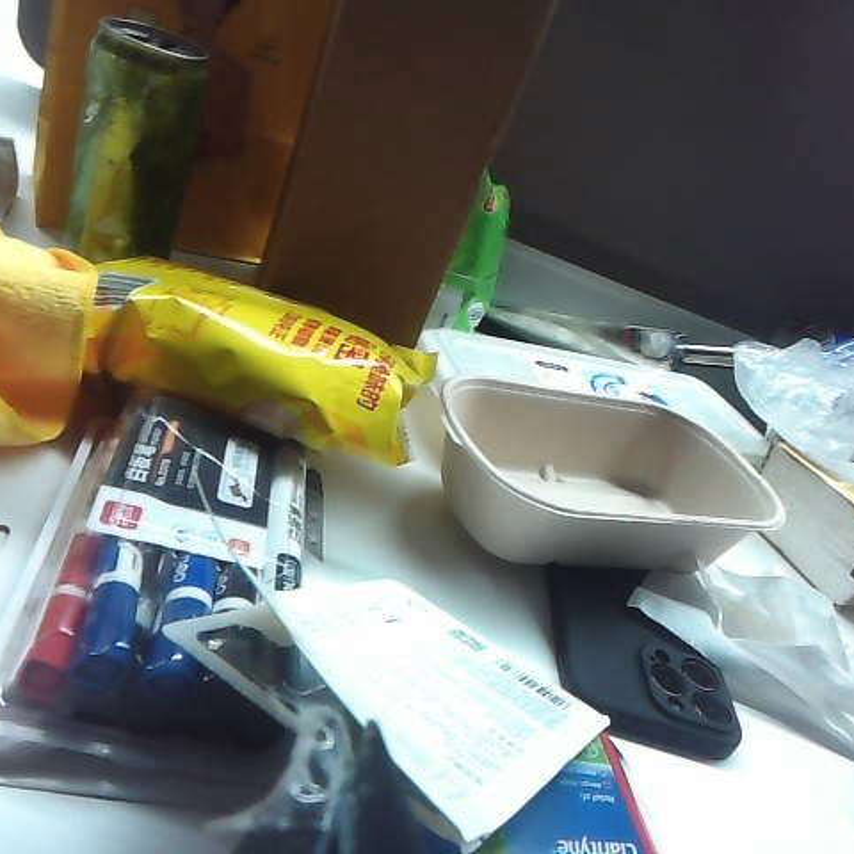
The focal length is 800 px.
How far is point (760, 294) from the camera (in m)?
0.701
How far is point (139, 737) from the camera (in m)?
0.253
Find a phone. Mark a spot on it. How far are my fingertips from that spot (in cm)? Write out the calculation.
Where the fingertips would meet: at (347, 752), depth ≈ 9.5 cm
Phone: at (662, 694), depth ≈ 34.0 cm
Ahead = object depth − fingertip depth = 34.0 − 9.5 = 24.5 cm
Right of the fingertips ≈ 10.8 cm
Down from the fingertips ≈ 7.4 cm
Distance = √(ahead² + right² + down²) = √(24.5² + 10.8² + 7.4²) = 27.8 cm
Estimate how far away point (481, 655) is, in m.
0.306
